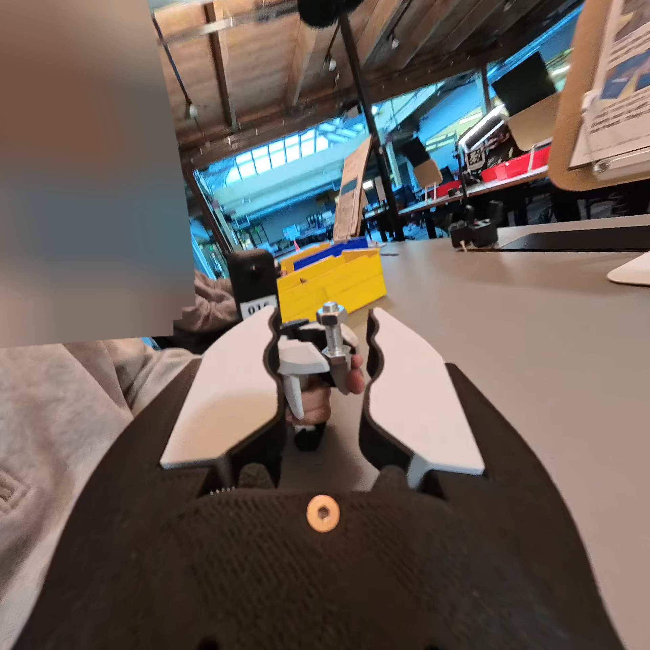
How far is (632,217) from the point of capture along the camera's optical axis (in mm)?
501

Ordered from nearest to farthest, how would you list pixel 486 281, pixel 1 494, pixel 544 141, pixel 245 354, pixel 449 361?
pixel 245 354
pixel 1 494
pixel 449 361
pixel 486 281
pixel 544 141

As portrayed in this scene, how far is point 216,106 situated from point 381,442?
623.6 centimetres

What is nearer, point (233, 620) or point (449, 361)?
point (233, 620)

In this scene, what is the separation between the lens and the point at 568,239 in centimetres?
51.9

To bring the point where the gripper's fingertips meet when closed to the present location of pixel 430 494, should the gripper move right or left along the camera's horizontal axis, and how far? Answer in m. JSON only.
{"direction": "right", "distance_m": 0.025}

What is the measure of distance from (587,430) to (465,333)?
0.178 m

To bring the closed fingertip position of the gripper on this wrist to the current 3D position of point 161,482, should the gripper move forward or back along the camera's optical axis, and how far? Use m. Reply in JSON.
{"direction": "back", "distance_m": 0.087}

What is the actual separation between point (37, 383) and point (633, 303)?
573 mm

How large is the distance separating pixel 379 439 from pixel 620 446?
0.691 feet

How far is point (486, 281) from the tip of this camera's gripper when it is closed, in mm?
450

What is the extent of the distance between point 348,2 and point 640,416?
2.097 meters

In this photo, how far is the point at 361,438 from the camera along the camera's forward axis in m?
0.080

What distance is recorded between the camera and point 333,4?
1.359 meters

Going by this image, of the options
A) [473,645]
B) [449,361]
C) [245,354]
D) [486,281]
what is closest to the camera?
[473,645]

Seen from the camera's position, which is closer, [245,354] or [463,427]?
[463,427]

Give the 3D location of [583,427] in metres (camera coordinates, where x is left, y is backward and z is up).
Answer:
(-0.185, -0.196, -0.073)

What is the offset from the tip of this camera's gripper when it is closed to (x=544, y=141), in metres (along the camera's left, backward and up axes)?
(-1.308, -1.481, 1.091)

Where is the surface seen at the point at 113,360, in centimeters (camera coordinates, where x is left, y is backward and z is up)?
(26.5, -34.1, -4.4)

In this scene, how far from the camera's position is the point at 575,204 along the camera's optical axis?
174.5 cm

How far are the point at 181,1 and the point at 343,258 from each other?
2729mm

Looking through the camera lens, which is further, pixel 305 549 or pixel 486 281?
pixel 486 281

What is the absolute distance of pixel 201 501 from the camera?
52 millimetres

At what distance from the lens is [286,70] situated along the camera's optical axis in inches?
178.07

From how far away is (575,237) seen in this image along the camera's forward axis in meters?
0.516

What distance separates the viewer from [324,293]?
55.6cm

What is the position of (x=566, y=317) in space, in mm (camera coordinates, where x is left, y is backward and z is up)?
(-277, -312, 9)
